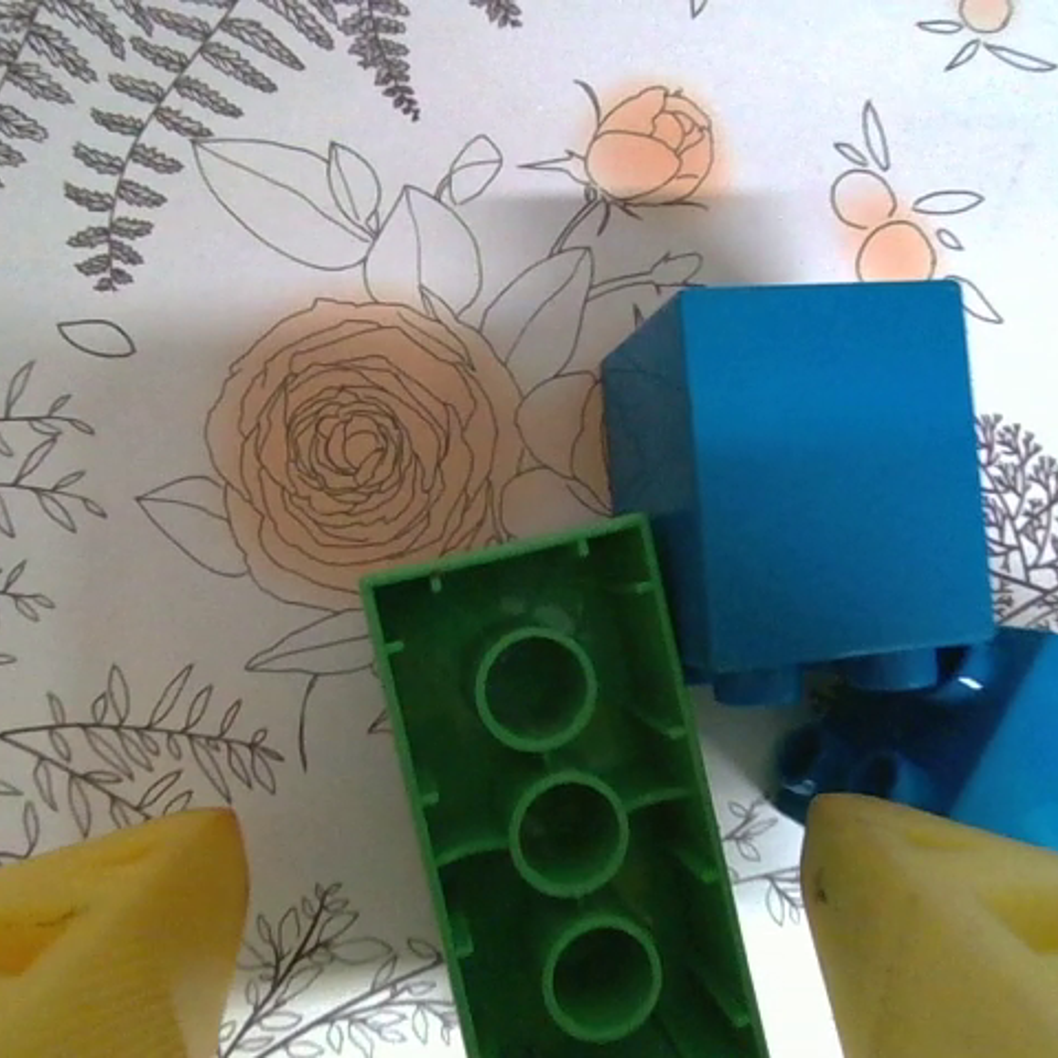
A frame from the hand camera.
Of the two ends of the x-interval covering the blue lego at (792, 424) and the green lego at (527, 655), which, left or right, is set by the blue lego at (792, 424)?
Right.
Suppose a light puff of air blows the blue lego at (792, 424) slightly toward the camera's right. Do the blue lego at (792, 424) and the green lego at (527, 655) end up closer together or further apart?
Further apart.
